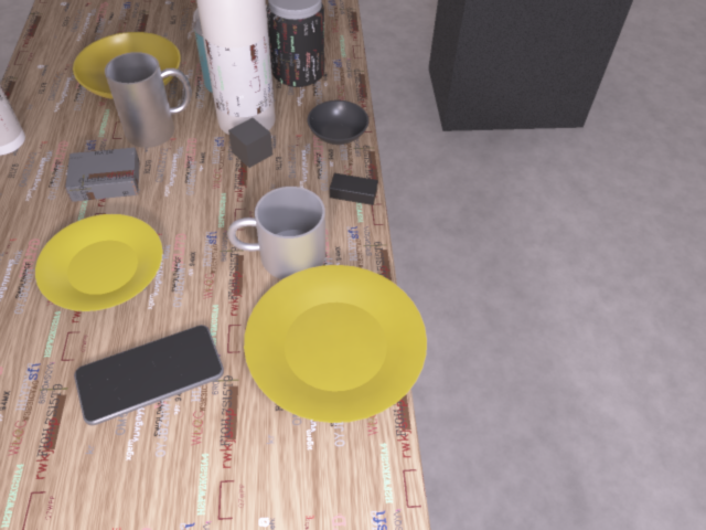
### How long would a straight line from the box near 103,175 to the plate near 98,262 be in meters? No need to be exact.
0.13

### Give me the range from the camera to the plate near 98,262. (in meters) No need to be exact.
0.83

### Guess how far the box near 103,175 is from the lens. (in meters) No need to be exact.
0.89

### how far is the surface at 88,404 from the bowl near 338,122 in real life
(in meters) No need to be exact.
0.54

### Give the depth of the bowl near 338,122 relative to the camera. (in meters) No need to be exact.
1.00

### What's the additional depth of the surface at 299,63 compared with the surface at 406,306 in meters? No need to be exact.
0.24

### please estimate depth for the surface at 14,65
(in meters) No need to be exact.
1.07

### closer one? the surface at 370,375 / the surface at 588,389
surface at 370,375

